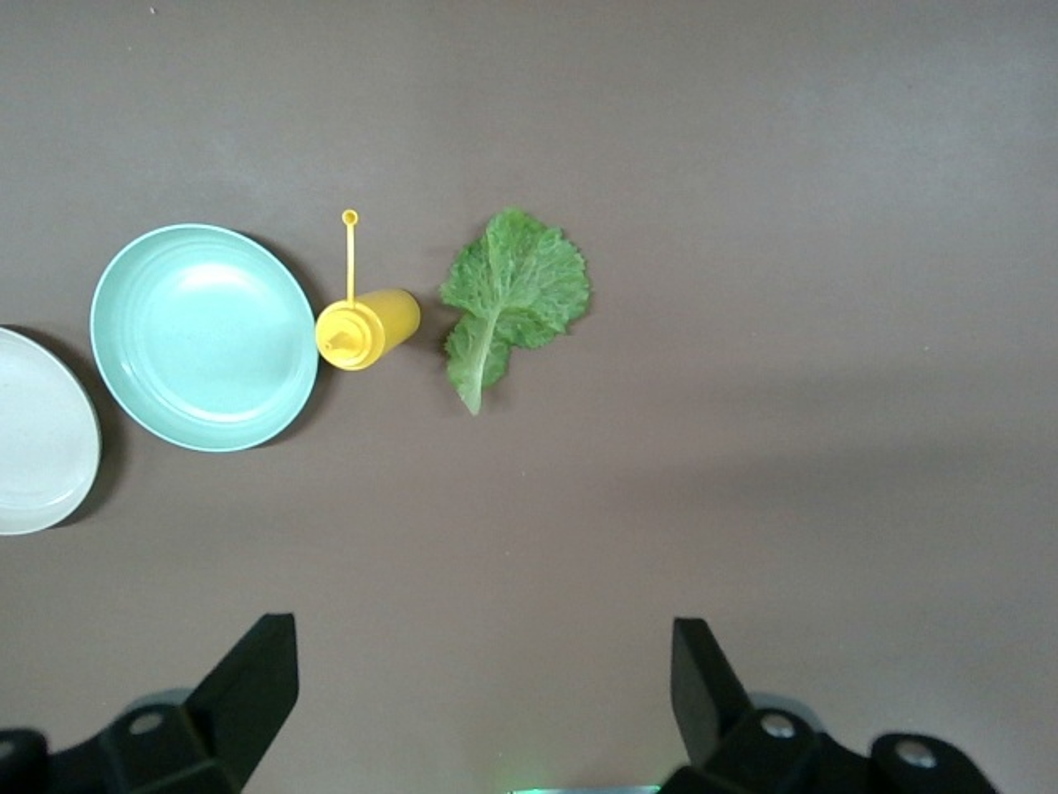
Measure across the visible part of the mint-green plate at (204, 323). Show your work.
True span ≈ 19.7 cm
Opposite edges: (204, 225), (204, 450)
Apparent span = 450 - 225 = 225 px
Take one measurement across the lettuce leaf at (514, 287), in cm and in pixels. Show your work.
True span ≈ 14.1 cm
Opposite edges: (446, 350), (567, 240)
Apparent span = √((567 - 446)² + (350 - 240)²) = 164 px
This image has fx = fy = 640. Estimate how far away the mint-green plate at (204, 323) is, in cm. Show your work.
Depth = focal length × true span / apparent span = 640 × 19.7 / 225 = 56.0 cm
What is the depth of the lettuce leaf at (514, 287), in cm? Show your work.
Depth = focal length × true span / apparent span = 640 × 14.1 / 164 = 55.0 cm
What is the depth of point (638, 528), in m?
0.613
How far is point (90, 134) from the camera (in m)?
0.538
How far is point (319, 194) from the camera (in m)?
0.547
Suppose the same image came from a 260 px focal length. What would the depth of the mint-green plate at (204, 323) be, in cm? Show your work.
Depth = focal length × true span / apparent span = 260 × 19.7 / 225 = 22.8 cm
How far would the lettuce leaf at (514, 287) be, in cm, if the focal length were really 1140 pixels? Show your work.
Depth = focal length × true span / apparent span = 1140 × 14.1 / 164 = 98.0 cm
